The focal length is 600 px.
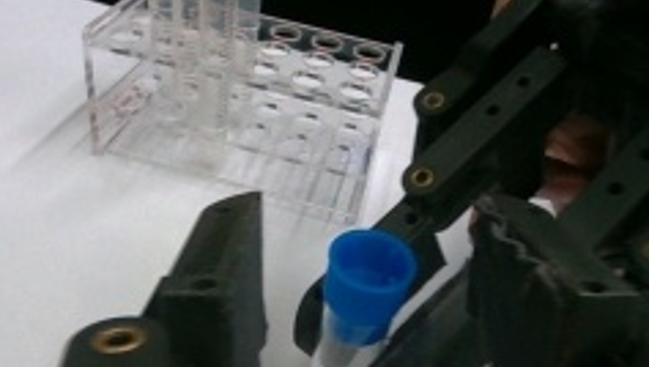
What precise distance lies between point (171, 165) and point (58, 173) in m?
0.059

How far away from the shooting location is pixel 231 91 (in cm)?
31.6

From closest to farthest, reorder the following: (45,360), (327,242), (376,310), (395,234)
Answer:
(376,310)
(395,234)
(45,360)
(327,242)

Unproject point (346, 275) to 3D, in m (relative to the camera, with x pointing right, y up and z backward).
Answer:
(0.004, -0.017, -0.111)

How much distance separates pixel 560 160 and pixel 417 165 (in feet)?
0.218

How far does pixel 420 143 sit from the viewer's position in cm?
15.8

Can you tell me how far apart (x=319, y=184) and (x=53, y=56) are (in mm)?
218

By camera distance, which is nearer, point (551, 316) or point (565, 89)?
point (551, 316)

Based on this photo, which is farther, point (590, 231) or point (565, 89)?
point (565, 89)

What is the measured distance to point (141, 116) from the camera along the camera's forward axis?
1.141 ft

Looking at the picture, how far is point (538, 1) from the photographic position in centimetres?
15.5

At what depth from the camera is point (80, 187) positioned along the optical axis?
312 mm

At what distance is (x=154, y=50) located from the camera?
0.311 m

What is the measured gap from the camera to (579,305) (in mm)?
70

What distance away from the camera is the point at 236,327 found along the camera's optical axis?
0.251 ft

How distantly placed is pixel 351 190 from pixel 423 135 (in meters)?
0.181

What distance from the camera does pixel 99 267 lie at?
0.886ft

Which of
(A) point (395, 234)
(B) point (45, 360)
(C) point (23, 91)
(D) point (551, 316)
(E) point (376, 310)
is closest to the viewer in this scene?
(D) point (551, 316)

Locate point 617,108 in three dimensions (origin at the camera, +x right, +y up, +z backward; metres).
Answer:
(0.072, 0.018, -0.149)

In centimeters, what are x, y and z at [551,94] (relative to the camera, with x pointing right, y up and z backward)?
(5.7, 2.2, -15.1)

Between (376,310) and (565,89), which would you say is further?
(565,89)

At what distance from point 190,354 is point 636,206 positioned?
9.5 centimetres

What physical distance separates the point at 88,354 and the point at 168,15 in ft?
0.952
